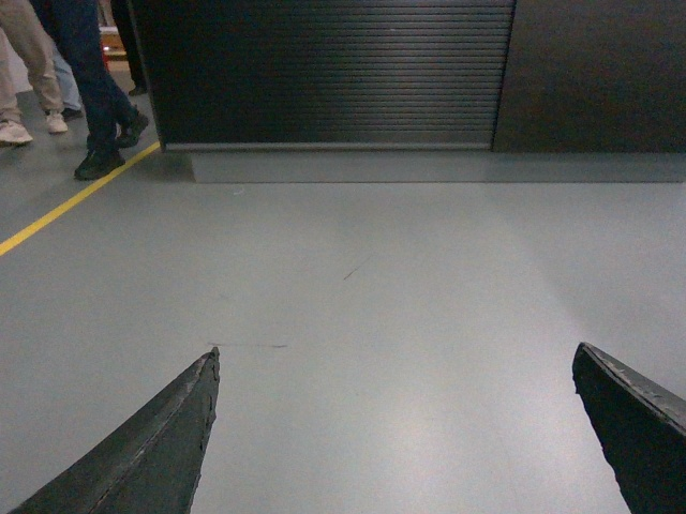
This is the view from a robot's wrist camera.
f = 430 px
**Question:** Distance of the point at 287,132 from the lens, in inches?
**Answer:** 67 inches, roughly.

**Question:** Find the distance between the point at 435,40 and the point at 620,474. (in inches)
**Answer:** My estimate is 67 inches.

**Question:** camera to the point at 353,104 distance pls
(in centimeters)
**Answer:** It's about 164 centimeters away.

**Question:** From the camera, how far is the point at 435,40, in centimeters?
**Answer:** Depth: 153 centimeters.

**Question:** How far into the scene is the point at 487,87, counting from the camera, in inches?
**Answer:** Looks like 63 inches.

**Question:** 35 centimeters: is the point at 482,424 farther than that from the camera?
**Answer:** yep

